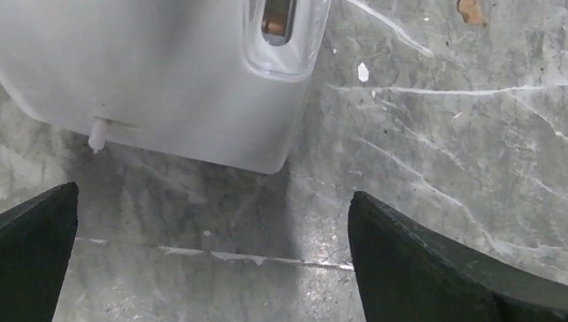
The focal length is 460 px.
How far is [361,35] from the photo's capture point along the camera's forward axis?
0.206 meters

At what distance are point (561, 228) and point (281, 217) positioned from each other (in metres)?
0.128

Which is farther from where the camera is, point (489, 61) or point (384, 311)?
point (489, 61)

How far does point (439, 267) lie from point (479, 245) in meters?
0.140

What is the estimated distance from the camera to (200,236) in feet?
0.635

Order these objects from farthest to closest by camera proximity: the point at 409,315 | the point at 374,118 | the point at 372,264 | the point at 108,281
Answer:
the point at 374,118 → the point at 108,281 → the point at 372,264 → the point at 409,315

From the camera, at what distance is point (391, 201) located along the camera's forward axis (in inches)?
8.23

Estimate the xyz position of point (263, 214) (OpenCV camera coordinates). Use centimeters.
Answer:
(-0.9, 2.2, 19.9)

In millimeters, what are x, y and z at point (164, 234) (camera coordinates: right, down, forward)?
(-50, 31, 191)

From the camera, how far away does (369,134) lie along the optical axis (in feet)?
0.679

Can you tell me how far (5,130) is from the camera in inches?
7.01

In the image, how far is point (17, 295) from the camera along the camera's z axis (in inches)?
4.05

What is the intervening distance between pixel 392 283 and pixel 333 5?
0.433 feet

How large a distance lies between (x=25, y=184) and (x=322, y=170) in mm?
125

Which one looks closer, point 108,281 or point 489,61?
point 108,281

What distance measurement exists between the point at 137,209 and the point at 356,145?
0.320ft

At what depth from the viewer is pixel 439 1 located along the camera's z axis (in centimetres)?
21.2

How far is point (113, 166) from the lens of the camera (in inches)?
7.33

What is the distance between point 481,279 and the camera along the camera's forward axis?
0.281 ft

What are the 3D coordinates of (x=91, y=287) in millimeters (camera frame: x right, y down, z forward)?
(-80, 52, 185)

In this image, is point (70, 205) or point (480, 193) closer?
point (70, 205)

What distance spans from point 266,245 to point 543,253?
12.6cm

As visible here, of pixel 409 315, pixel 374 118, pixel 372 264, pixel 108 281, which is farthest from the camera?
pixel 374 118
